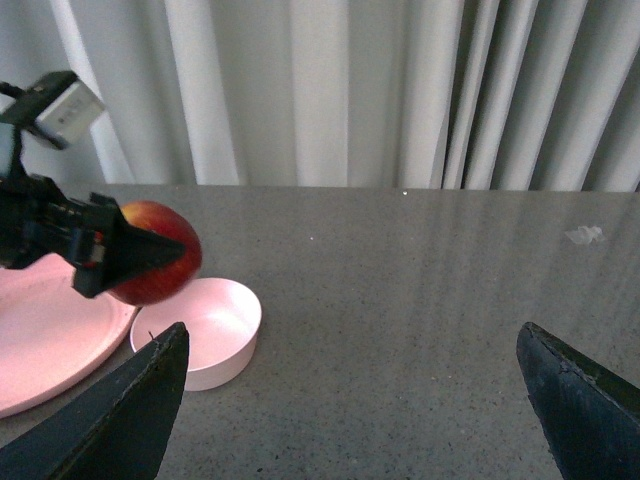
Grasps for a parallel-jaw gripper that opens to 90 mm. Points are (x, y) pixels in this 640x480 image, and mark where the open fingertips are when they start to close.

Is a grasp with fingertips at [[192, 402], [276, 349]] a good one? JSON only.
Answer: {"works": false, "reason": "blocked"}

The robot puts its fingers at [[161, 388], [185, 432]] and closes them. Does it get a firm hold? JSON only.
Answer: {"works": false, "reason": "misses"}

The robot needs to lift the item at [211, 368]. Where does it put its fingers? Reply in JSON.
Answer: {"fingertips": [[222, 355], [250, 393]]}

